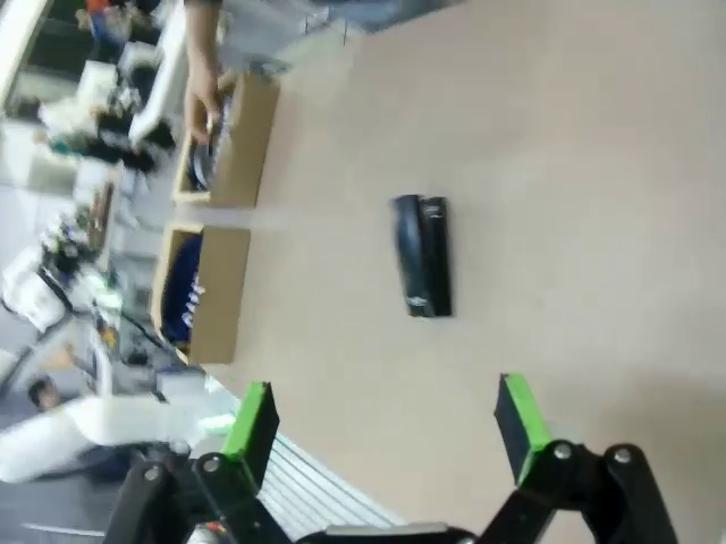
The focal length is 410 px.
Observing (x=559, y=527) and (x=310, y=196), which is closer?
(x=559, y=527)

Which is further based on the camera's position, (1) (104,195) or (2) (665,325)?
(1) (104,195)

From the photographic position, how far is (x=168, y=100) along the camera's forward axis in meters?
1.447

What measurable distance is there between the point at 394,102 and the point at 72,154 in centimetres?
459.3

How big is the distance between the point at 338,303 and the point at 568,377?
291 millimetres

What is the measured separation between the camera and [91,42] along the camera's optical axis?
4.025m

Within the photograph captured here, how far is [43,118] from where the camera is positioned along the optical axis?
2.950 meters

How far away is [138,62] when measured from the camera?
1.608m

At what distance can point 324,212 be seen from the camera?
0.541 meters

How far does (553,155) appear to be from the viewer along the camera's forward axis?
1.050 feet

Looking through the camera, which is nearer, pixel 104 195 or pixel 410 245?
pixel 410 245

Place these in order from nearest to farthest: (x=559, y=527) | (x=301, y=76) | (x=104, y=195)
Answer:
(x=559, y=527), (x=301, y=76), (x=104, y=195)

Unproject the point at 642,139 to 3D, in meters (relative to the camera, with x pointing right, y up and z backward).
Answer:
(0.224, 0.111, -0.260)

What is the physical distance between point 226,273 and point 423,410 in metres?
0.419

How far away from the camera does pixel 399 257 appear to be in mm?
377

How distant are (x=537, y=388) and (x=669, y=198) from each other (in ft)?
0.623

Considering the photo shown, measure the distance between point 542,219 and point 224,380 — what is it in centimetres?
61.7

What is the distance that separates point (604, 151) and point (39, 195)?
634.2 centimetres

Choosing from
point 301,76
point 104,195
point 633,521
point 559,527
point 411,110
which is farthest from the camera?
point 104,195

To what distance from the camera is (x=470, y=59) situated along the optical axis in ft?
1.275

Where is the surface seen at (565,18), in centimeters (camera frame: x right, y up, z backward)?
(19.6, 25.3, -30.6)

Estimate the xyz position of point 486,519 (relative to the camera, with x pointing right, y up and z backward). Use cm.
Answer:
(11.7, -23.0, -33.1)

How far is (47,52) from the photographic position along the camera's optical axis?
12.205 feet
